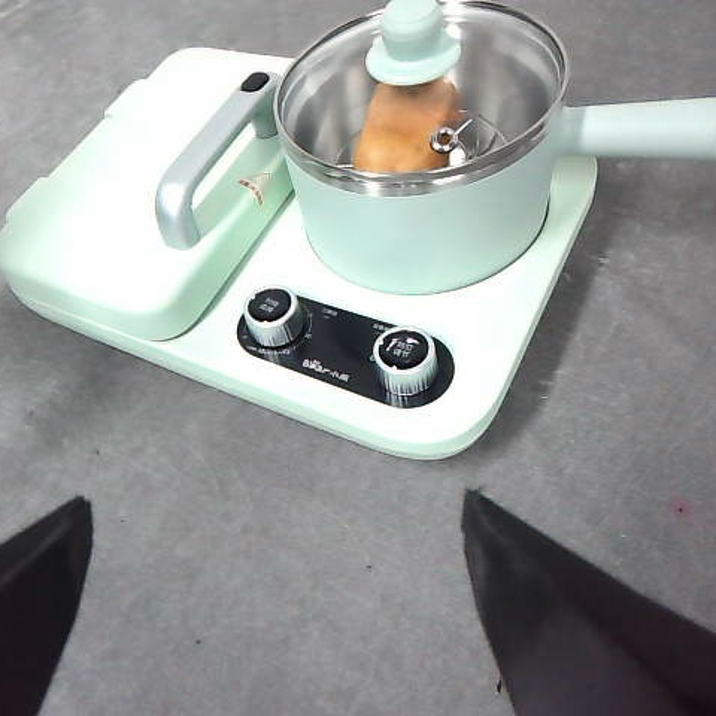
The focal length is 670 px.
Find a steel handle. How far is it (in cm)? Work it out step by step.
Pixel: (205, 158)
Edge pixels: (161, 234), (277, 73)
Span in pixels = sqrt((277 - 161)^2 + (234 - 73)^2) = 198 px
Real span ≈ 13.2 cm
Depth = focal length * real span / span in pixels = 670 * 13.2 / 198 = 44.7 cm
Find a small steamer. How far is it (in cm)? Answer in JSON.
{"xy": [430, 225], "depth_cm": 35.5}
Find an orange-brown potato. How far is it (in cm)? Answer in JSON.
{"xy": [402, 127], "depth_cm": 36.4}
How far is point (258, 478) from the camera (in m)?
0.42
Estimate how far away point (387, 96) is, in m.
0.37
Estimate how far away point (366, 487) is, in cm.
39.7
